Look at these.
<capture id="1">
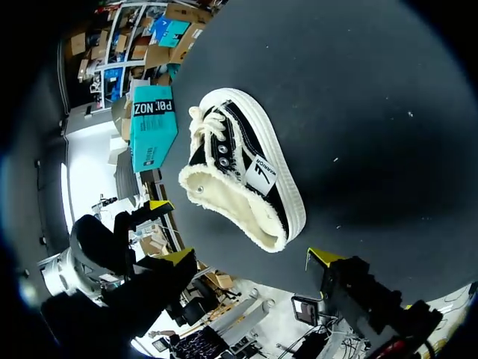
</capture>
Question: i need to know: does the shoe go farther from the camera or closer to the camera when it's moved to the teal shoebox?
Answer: Farther

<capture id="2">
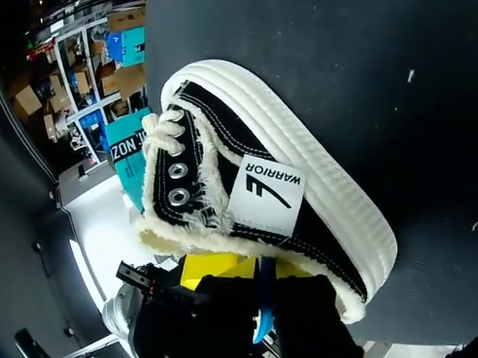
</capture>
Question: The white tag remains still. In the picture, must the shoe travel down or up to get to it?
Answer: Down

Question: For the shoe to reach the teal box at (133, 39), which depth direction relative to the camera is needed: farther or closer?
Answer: Farther

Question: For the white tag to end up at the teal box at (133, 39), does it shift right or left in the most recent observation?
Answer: Left

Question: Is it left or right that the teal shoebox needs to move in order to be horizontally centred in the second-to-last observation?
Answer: Right

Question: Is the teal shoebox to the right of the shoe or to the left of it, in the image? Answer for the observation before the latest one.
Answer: Left

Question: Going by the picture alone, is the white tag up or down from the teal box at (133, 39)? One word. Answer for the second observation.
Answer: Down

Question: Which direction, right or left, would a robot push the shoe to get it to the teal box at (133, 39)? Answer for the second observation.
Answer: Left

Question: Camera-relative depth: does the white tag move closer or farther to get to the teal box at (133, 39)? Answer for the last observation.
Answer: Farther

